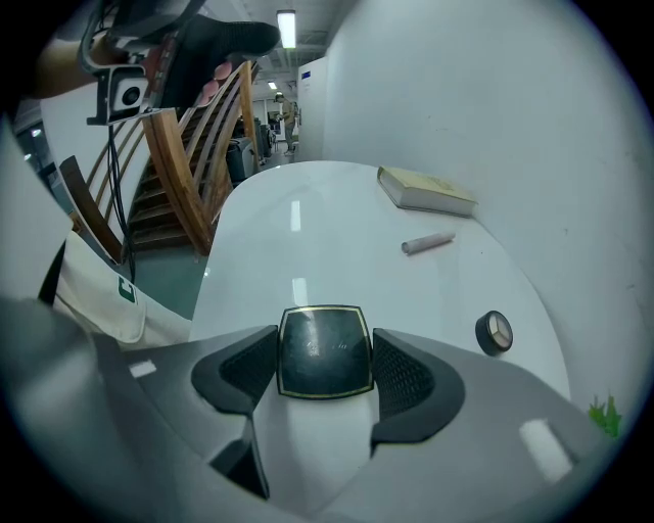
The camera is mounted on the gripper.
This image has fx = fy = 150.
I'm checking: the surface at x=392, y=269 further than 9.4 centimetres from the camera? yes
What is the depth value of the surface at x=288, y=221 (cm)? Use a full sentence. The surface at x=288, y=221 lies at roughly 24.0 centimetres from the camera.
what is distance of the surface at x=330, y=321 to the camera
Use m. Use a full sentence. In this image, the depth of the surface at x=330, y=321 is roughly 0.101 metres.
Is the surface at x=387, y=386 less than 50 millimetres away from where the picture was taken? no
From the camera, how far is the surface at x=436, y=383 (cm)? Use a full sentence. The surface at x=436, y=383 lies at roughly 3.6 centimetres from the camera.
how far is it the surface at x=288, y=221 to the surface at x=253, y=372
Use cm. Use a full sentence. In the real scene, the surface at x=288, y=221 and the surface at x=253, y=372 are separated by 21.3 centimetres, point to point.
